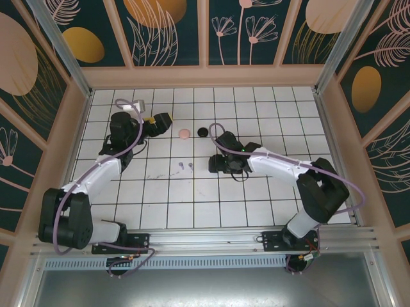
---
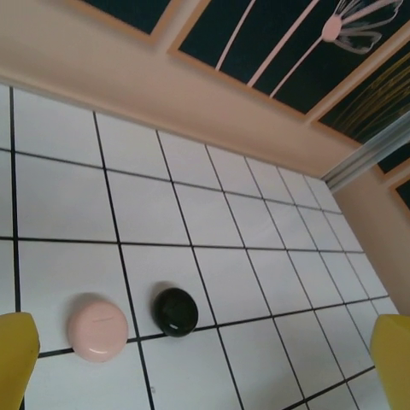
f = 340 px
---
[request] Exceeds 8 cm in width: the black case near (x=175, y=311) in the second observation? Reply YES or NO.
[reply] NO
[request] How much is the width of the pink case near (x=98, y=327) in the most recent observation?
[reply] about 4.7 cm
